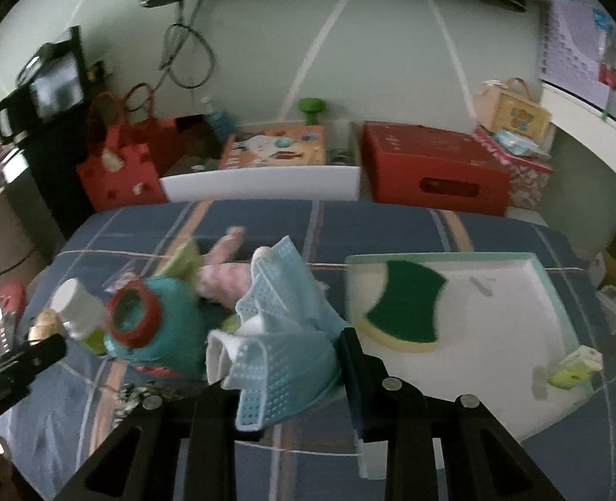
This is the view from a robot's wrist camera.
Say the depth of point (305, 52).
~550 millimeters.
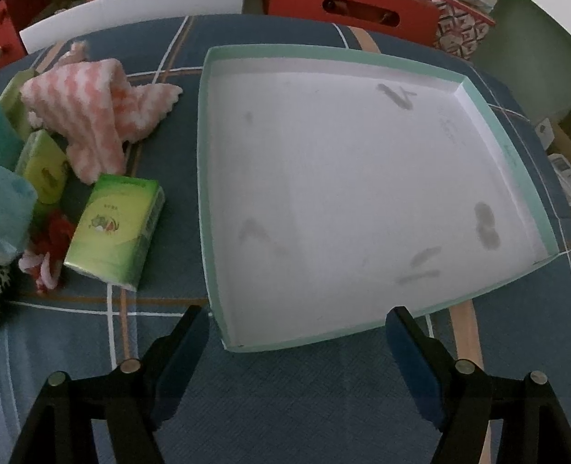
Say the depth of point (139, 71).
~225 millimeters.
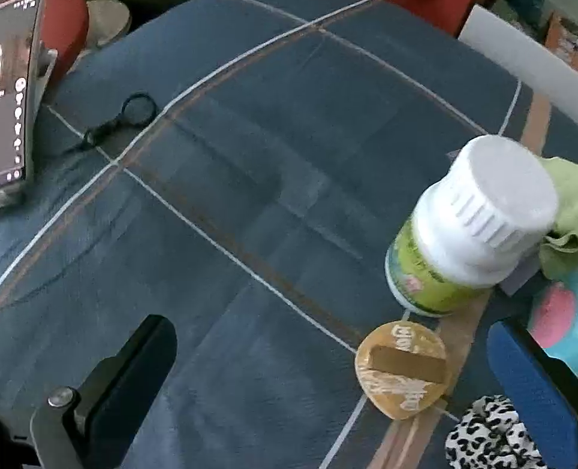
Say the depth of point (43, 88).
~236 millimeters.
